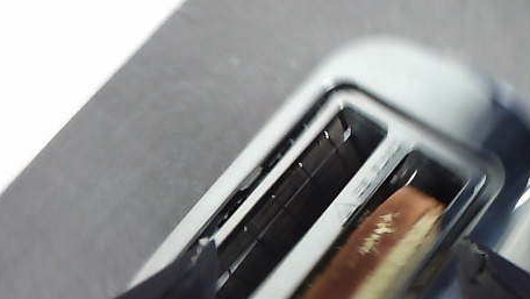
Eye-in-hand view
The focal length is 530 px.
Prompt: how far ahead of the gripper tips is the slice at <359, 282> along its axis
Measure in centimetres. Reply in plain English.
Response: To be level with the slice at <359, 282>, the gripper must still advance 8.6cm.

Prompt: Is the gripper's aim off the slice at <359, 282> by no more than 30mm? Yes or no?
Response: No

